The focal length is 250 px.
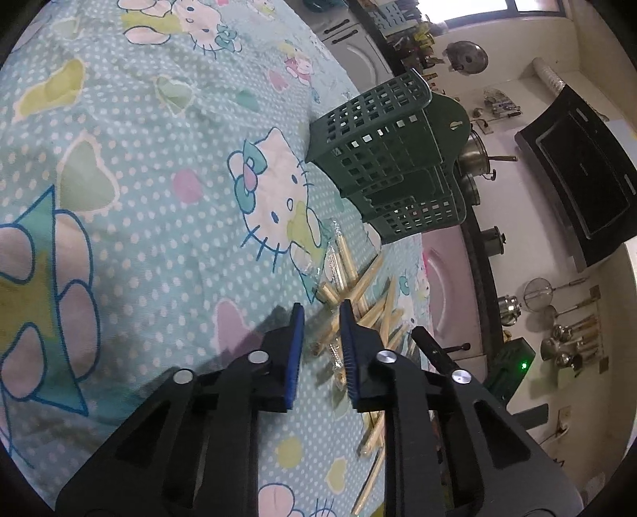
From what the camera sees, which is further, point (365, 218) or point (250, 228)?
point (365, 218)

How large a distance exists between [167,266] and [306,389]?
0.330 ft

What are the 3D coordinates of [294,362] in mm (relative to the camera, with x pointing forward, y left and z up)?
(82, 9, -39)

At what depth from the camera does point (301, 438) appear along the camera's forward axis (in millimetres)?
110

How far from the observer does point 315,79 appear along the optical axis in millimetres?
284

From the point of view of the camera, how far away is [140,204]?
0.244 feet

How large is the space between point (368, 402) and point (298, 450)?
78 mm

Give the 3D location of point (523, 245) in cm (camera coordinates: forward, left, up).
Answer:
(91.4, -103.6, 3.7)

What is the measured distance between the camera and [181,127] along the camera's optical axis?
9.6 centimetres

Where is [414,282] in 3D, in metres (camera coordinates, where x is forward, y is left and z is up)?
(0.430, -0.179, -0.054)

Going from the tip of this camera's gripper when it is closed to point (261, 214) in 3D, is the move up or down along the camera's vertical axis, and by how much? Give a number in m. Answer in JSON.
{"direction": "up", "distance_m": 0.057}

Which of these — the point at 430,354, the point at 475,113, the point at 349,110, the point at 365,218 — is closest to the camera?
the point at 349,110

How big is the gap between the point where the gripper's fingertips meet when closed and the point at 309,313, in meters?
0.019

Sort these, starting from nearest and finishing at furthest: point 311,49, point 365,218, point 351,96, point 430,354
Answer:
point 430,354 → point 365,218 → point 311,49 → point 351,96

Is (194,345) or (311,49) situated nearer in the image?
(194,345)

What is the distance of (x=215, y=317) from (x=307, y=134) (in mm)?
185

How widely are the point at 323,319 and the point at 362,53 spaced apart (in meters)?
1.196

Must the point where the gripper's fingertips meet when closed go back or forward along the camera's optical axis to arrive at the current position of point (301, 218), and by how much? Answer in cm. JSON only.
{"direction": "forward", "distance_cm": 3.8}

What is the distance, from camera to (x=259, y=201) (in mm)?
135

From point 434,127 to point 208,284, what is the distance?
273 millimetres

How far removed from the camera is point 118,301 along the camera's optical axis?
61 mm

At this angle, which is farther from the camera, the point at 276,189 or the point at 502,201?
the point at 502,201

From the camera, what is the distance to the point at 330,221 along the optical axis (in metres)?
0.203

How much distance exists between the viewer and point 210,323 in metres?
0.091

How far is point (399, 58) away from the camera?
113.7 cm

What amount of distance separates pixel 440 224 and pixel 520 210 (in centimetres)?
117.9

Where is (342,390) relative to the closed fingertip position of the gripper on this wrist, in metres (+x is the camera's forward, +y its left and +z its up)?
(0.026, -0.018, -0.064)
